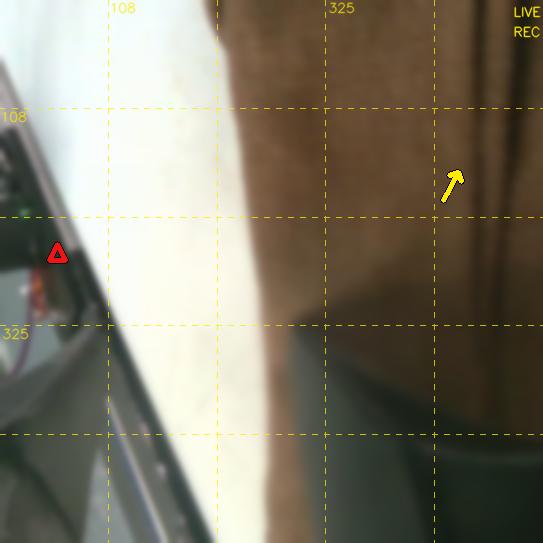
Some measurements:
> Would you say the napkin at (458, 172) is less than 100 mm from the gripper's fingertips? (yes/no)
yes
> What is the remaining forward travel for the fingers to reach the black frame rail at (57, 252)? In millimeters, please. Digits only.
180
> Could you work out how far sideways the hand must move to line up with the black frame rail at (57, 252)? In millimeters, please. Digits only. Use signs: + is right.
-114
